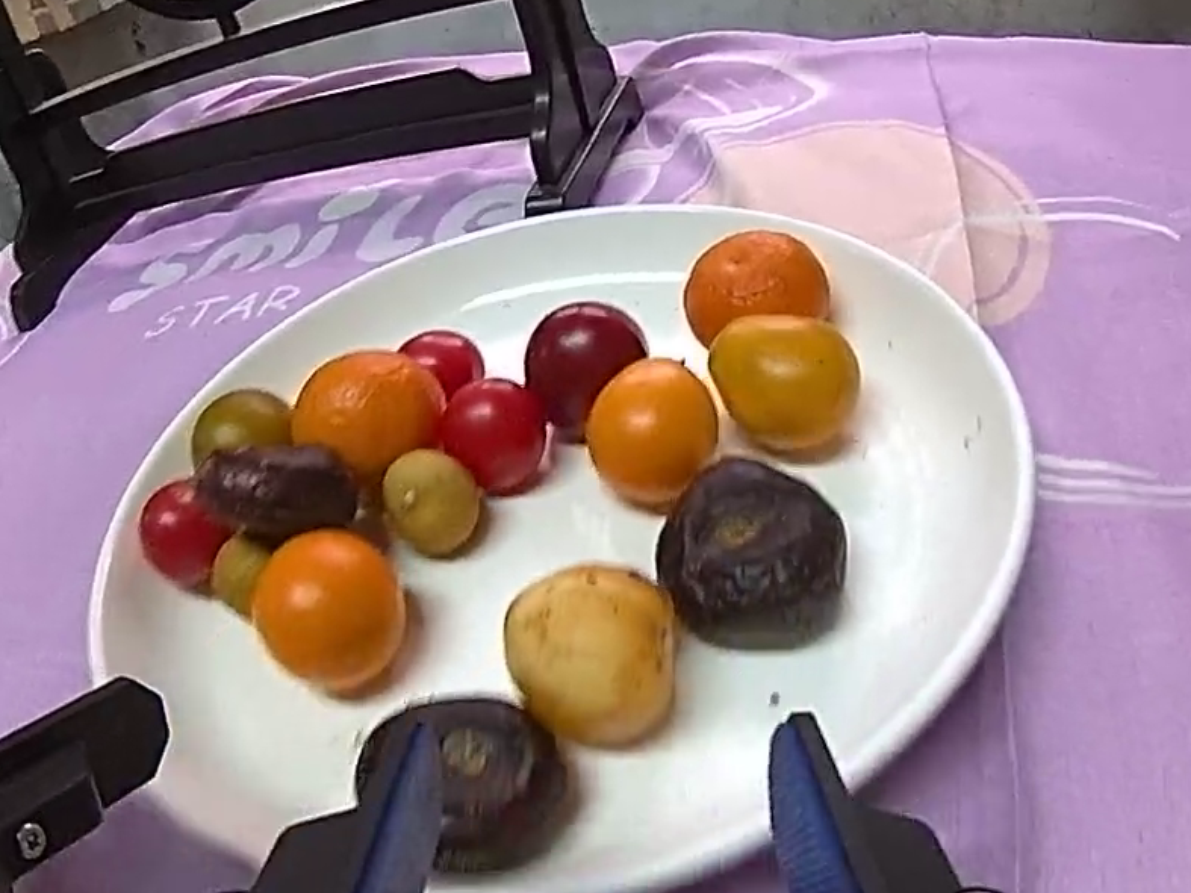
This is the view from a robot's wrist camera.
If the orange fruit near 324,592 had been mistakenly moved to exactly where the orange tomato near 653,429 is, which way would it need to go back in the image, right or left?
left

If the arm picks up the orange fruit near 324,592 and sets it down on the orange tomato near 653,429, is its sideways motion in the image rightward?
yes

